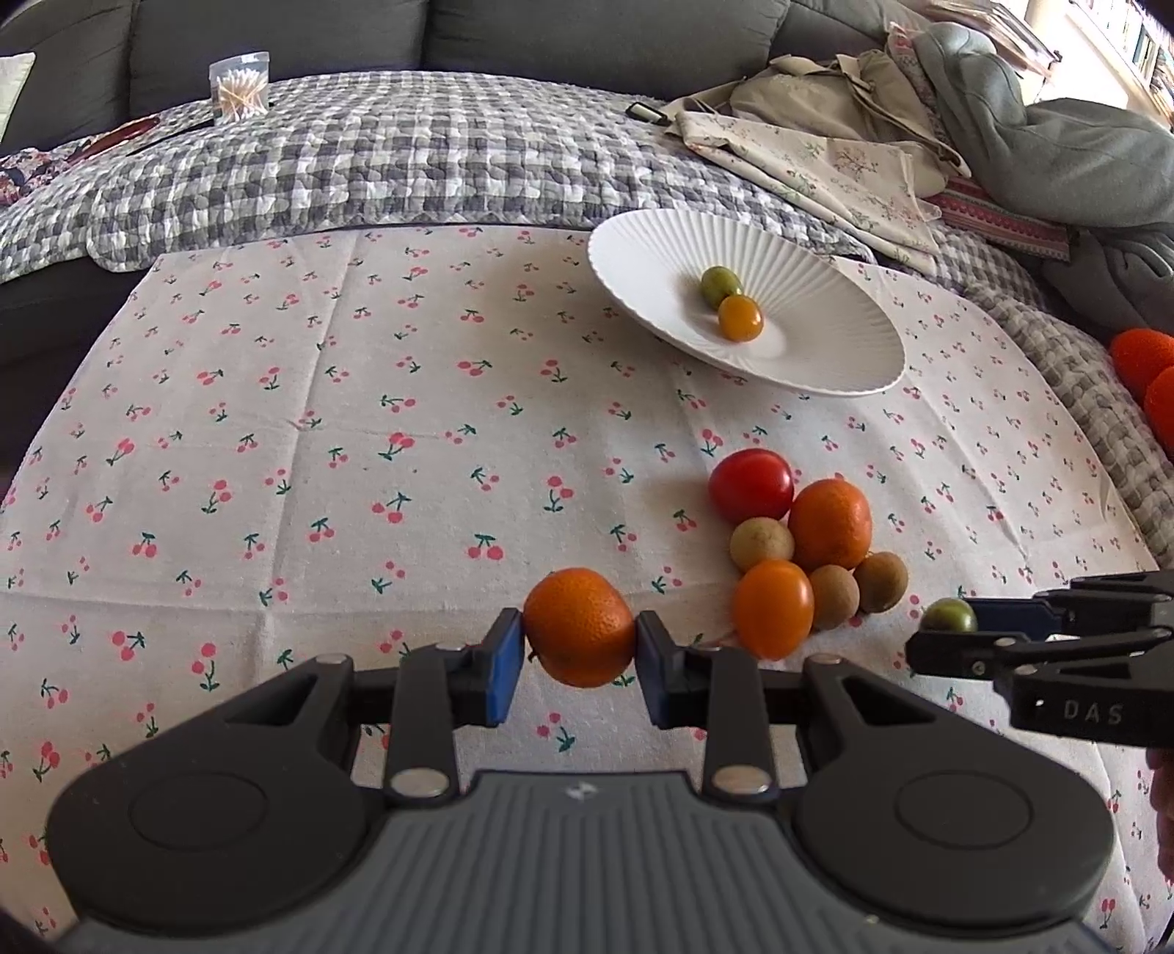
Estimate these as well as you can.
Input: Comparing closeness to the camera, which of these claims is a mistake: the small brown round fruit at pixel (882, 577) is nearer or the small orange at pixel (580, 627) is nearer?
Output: The small brown round fruit is nearer
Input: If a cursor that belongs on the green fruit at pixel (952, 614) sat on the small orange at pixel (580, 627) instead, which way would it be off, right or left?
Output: Left
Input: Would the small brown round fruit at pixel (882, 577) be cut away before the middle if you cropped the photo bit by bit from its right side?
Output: Yes
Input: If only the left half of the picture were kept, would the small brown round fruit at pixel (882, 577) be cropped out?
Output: Yes
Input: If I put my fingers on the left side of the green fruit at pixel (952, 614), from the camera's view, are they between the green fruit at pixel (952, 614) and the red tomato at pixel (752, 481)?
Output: Yes
